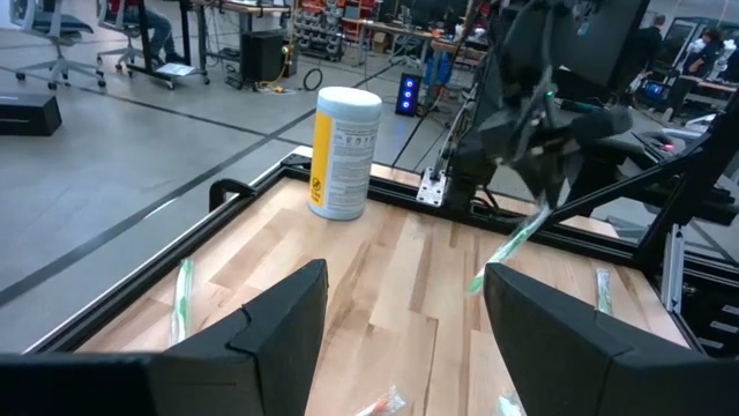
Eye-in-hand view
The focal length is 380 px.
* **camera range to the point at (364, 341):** 45cm
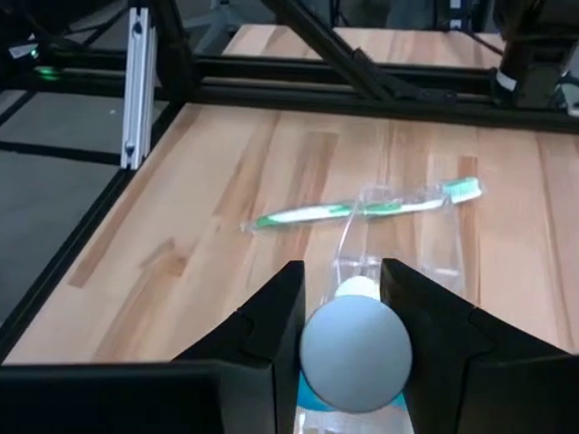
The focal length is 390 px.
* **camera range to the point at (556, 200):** 31cm
